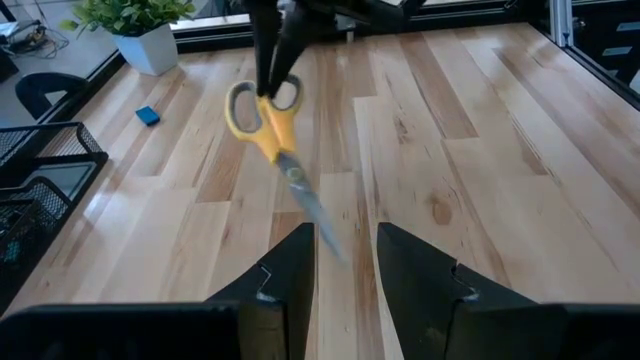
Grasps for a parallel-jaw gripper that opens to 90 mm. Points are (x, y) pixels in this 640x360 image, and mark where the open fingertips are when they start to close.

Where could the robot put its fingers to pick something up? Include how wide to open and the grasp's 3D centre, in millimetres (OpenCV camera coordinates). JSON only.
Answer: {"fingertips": [[232, 143], [310, 115]], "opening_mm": 73, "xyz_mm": [-43, -47, 283]}

